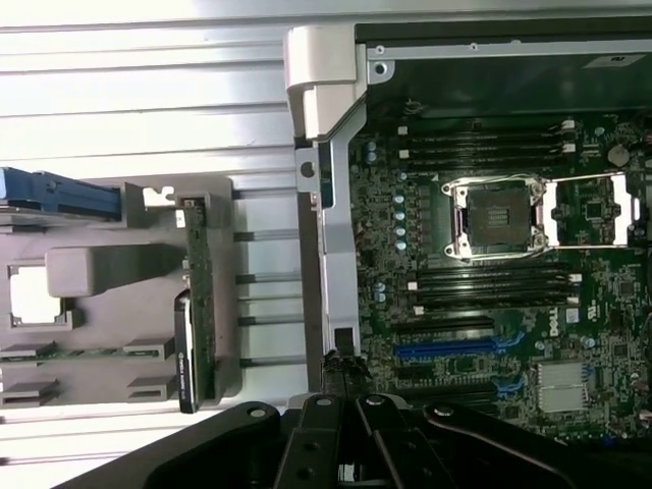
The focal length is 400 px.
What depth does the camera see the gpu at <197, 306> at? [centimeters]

30.5 cm

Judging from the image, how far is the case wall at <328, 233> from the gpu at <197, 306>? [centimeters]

14.1 cm

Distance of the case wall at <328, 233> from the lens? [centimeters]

22.0 cm

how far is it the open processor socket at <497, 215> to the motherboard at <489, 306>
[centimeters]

8.2 cm

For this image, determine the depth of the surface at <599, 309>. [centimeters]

37.0 cm

